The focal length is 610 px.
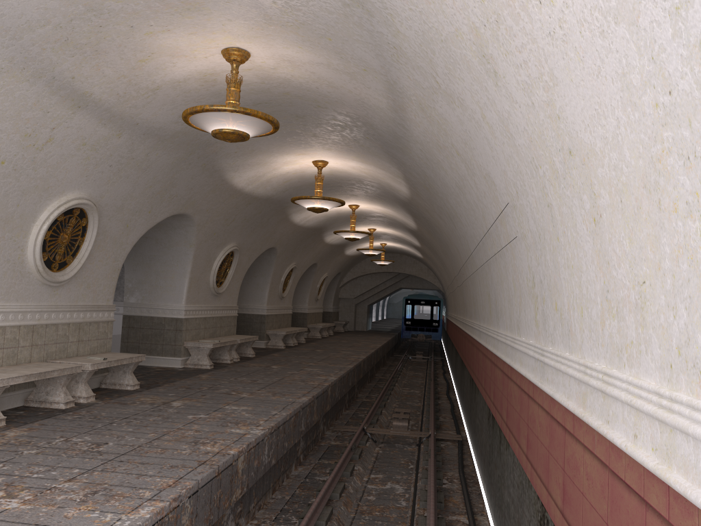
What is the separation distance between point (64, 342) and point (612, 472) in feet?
24.9

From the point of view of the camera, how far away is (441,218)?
34.3 feet

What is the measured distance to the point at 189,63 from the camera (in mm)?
6593

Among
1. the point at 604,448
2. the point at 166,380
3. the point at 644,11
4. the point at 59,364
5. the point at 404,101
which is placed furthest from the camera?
the point at 166,380

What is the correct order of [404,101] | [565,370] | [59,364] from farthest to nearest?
[59,364], [404,101], [565,370]

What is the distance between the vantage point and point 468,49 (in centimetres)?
339

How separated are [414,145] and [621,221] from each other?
17.4 feet

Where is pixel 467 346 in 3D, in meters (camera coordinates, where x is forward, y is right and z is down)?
(11.76, 2.27, 1.61)

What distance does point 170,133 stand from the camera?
8.15 meters

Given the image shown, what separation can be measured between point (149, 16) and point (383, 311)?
5629 centimetres

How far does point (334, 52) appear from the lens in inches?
226

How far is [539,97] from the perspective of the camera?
2.69 meters

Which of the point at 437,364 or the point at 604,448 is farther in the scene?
the point at 437,364

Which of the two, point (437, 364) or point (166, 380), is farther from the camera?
point (437, 364)

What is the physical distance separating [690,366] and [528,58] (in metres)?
1.53

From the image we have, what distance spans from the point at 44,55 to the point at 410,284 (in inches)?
1090

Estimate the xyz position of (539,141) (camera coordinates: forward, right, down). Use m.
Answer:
(2.95, 0.92, -0.59)

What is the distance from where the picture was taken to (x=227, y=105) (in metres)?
6.33

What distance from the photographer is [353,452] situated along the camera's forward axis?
9636 mm

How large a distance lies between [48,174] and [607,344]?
6563 millimetres

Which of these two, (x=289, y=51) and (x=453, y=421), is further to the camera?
(x=453, y=421)

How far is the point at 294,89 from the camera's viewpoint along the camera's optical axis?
7.39 meters

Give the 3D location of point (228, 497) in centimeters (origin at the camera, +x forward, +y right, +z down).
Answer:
(548, -110, 212)
